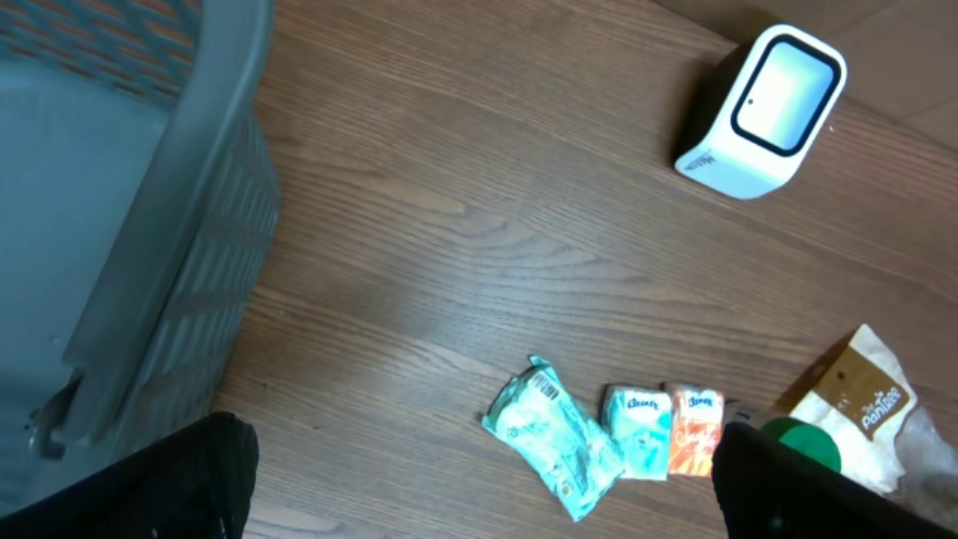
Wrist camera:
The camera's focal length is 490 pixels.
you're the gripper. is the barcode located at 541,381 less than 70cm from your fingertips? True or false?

True.

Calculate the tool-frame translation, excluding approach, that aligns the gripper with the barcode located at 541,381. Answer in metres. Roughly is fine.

Right by 0.05m, down by 0.19m.

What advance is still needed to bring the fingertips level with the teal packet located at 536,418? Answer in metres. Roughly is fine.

~0.24m.

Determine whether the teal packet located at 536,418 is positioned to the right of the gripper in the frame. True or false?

True.

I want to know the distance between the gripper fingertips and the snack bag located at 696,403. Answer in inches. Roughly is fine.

~16in.

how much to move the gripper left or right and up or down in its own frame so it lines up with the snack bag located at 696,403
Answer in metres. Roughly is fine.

Right by 0.19m, down by 0.22m.

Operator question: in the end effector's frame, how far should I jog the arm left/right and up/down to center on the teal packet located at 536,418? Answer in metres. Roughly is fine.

Right by 0.05m, down by 0.22m.

